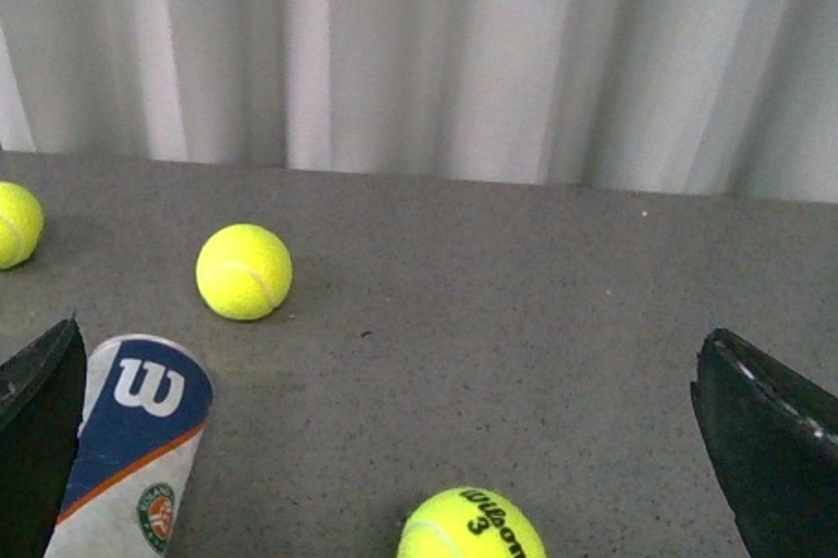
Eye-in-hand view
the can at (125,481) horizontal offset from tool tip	98 mm left
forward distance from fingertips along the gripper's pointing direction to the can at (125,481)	147 mm
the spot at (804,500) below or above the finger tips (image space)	below
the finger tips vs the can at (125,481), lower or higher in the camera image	higher
